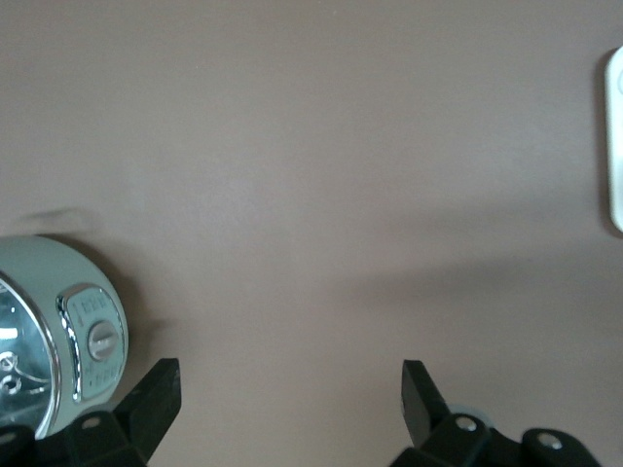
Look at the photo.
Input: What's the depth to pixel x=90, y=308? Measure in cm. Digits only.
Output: 39.4
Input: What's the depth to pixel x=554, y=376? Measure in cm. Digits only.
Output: 45.7
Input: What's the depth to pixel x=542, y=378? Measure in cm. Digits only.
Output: 45.8
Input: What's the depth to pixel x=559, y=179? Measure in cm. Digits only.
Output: 44.1
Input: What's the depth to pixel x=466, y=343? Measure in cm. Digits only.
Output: 46.0
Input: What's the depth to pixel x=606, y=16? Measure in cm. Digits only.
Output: 42.6
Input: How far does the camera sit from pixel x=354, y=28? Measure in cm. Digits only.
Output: 44.2
